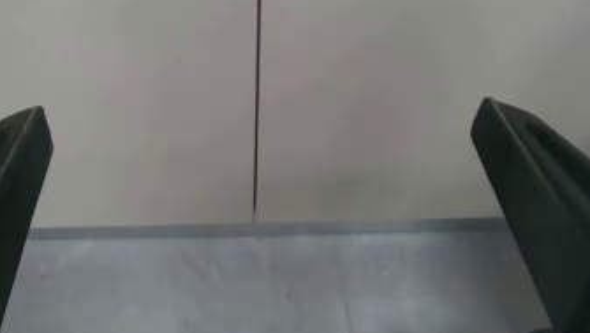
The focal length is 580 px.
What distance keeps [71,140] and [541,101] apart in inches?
17.34

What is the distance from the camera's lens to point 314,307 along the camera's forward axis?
72.2 centimetres

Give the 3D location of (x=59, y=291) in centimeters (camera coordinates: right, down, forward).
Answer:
(-29.7, 15.7, 69.8)

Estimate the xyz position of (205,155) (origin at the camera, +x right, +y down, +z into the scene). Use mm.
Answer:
(-90, -11, 566)

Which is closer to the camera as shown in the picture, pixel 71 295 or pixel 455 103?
pixel 455 103

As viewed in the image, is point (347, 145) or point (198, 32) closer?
point (198, 32)

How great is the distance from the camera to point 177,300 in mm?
709

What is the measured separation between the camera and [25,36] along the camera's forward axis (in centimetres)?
43.2

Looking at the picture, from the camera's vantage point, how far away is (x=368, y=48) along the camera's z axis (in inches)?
18.97

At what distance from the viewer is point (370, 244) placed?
78.3cm

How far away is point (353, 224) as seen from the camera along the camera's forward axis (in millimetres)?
779

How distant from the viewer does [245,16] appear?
441 millimetres

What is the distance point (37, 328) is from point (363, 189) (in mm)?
422

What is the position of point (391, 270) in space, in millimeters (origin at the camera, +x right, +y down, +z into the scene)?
(121, 132, 762)

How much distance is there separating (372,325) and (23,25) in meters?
0.516

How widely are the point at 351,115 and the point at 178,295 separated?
1.088 feet

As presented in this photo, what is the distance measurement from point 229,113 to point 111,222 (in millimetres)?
220

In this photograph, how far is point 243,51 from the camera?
469 millimetres

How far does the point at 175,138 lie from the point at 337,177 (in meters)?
0.177

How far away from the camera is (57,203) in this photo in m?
0.603

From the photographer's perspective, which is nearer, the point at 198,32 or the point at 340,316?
the point at 198,32
